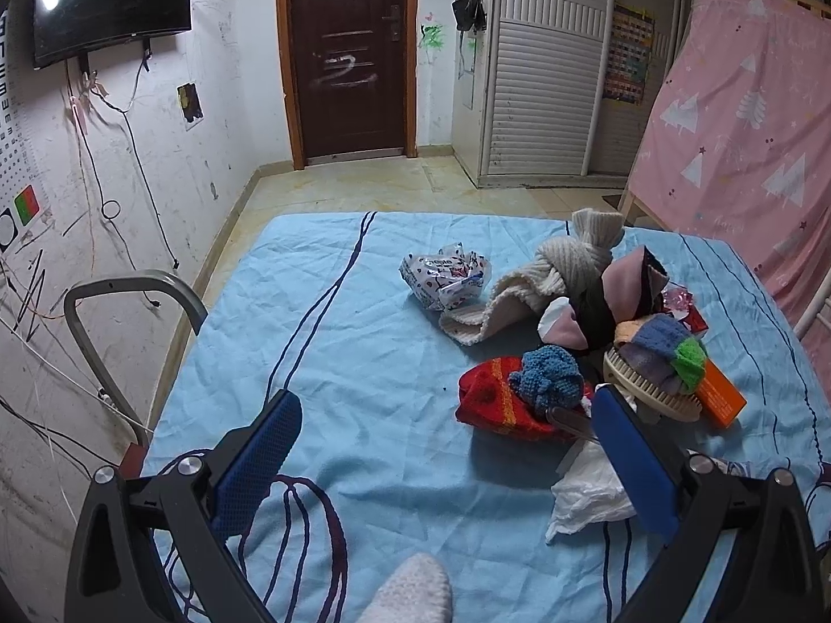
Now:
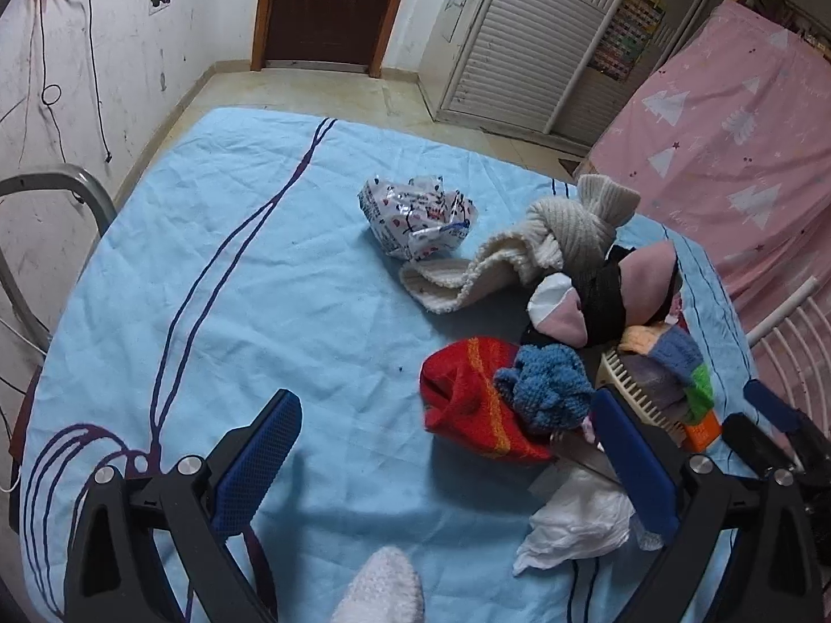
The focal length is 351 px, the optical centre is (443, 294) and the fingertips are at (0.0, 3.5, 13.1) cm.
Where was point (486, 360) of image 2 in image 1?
[505, 371]
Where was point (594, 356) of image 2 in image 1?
[599, 356]
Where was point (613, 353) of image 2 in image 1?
[612, 350]
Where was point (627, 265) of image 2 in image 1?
[607, 274]
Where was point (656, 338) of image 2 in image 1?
[639, 327]
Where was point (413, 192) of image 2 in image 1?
[439, 259]
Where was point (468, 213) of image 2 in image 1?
[481, 266]
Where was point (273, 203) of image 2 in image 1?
[337, 285]
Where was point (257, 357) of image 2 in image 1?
[337, 391]
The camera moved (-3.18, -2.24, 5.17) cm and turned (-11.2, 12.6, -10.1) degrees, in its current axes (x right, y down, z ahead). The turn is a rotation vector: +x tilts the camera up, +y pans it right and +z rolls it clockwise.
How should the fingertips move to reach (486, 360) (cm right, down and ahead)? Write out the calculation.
In image 1: (505, 371)
Lens distortion: small
Corrected for the turn = (505, 371) rotated by (11.2, -12.6, 10.1) degrees = (419, 303)
Parallax in x = 419 - 486 = -67 px
Pixels from centre = 419 - 443 = -24 px
Depth = (focal length * move right - pixels from centre * move ahead) / parallax = (351 * (-3.18) - (-24) * 5.17) / (-67) = (-1116.18 - (-124.08)) / (-67) = -992.1 / (-67) = 14.8 cm
Right of the camera = (x - centre x) * depth / focal length = (486 - 443) * 14.8 / 351 = 1.8 cm
Down from the camera = (y - centre y) * depth / focal length = (360 - 294) * 14.8 / 351 = 2.8 cm
Offset = (right, down, depth) - fingertips = (1.8, 2.8, 14.8) - (0.0, 3.5, 13.1) = (1.8, -0.7, 1.7) cm
Between the fingers? no
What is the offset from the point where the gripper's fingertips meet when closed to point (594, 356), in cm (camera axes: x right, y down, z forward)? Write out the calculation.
In image 1: (599, 356)
Lens distortion: small
Corrected for the turn = (599, 356) rotated by (11.2, -12.6, 10.1) degrees = (505, 303)
Parallax in x = 505 - 594 = -89 px
Pixels from centre = 505 - 443 = 62 px
Depth = (focal length * move right - pixels from centre * move ahead) / parallax = (351 * (-3.18) - 62 * 5.17) / (-89) = (-1116.18 - 320.54) / (-89) = -1436.72 / (-89) = 16.1 cm
Right of the camera: about 7.6 cm
Down from the camera: about 3.1 cm
Offset = (right, down, depth) - fingertips = (7.6, 3.1, 16.1) - (0.0, 3.5, 13.1) = (7.6, -0.4, 3.0) cm
Between the fingers? no
